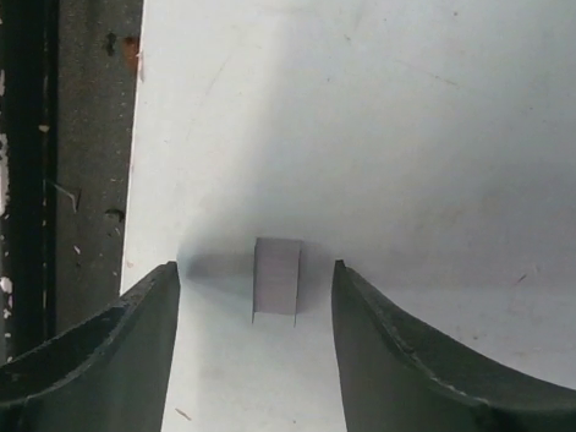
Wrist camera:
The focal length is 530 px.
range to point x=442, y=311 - 156 millimeters
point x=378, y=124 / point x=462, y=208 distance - 33 millimeters
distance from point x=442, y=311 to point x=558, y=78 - 69 millimeters
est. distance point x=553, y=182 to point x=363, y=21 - 63 millimeters
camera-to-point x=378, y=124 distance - 133 millimeters
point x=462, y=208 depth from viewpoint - 142 millimeters
